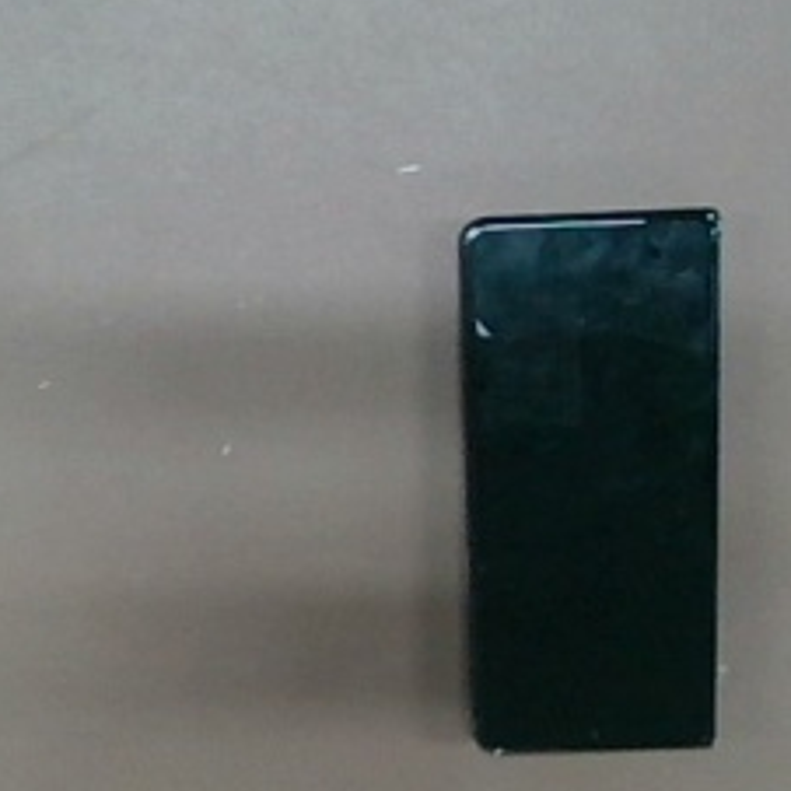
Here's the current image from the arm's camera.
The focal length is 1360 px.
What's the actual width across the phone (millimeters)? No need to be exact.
70 mm, roughly.
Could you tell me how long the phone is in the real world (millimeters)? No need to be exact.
It's 154 mm long.
